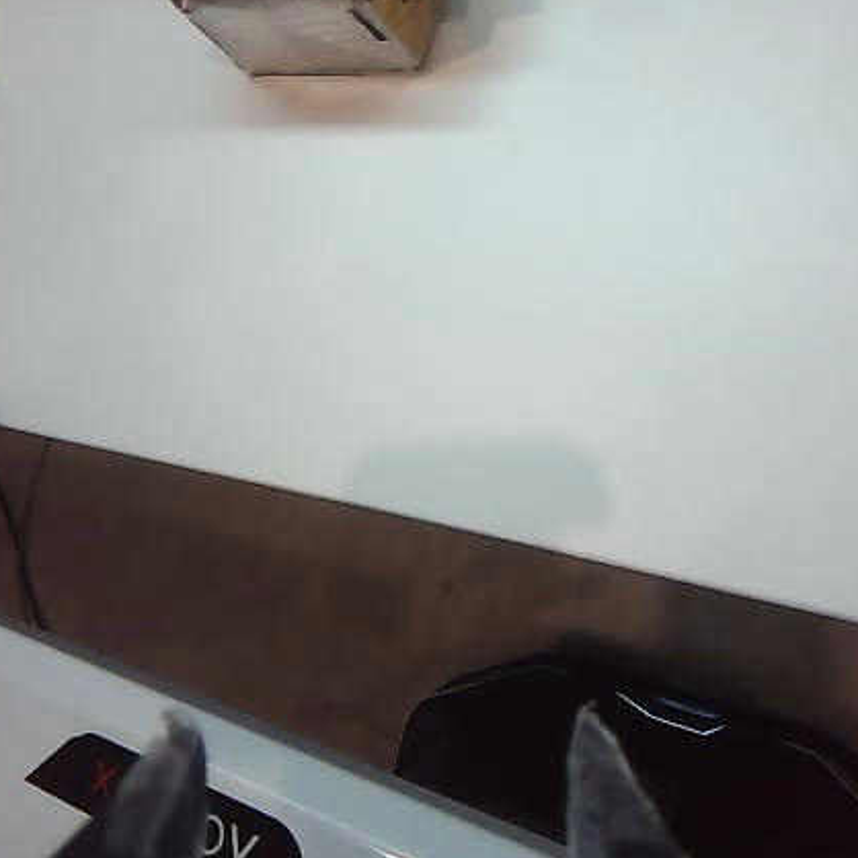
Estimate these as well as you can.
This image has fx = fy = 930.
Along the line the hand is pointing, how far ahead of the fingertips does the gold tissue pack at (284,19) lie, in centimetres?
Approx. 32.3 cm
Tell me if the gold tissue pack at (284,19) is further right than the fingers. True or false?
False
